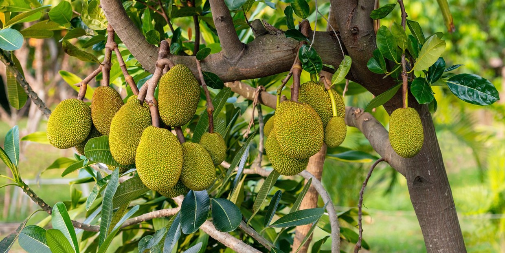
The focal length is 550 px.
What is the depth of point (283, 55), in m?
2.569
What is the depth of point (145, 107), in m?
2.399
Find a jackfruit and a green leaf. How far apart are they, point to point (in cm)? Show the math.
Jackfruit: pixel (128, 130), depth ≈ 231.9 cm
Green leaf: pixel (108, 206), depth ≈ 248.8 cm
Difference across the image ≈ 36.4 cm
Depth difference = 248.8 - 231.9 = 16.9 cm
Straight-line distance = √(difference across the image² + depth difference²) = √(36.4² + 16.9²) = 40.1 cm
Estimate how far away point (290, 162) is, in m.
2.417
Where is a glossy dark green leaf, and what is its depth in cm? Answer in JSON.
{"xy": [473, 89], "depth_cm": 252.9}
